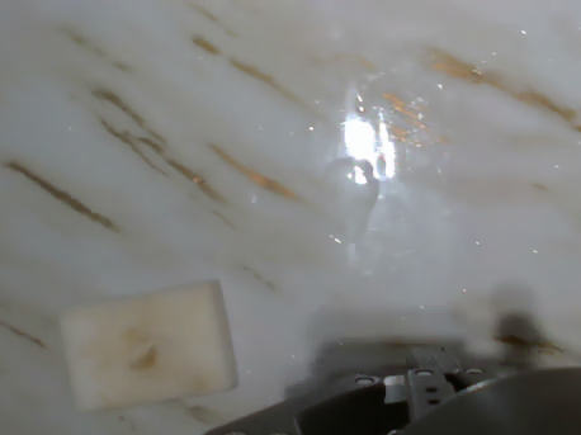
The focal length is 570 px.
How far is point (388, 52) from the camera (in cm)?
38.4
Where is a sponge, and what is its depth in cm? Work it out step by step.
Position in the image: (145, 341)
Endpoints: (68, 362), (229, 333)
Span in pixels = √((229 - 68)² + (362 - 333)²) = 164 px
Physical span ≈ 10.1 cm
Depth = focal length · physical span / span in pixels = 570 · 10.1 / 164 = 35.1 cm
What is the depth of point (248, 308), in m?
0.386
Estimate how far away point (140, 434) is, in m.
0.387
